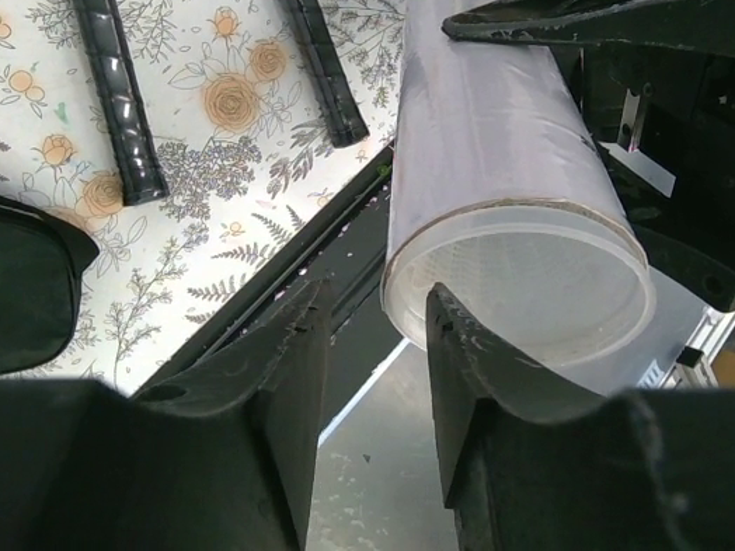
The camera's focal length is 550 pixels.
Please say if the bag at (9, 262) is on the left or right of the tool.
left
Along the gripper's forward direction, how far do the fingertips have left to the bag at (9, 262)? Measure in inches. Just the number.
4.2
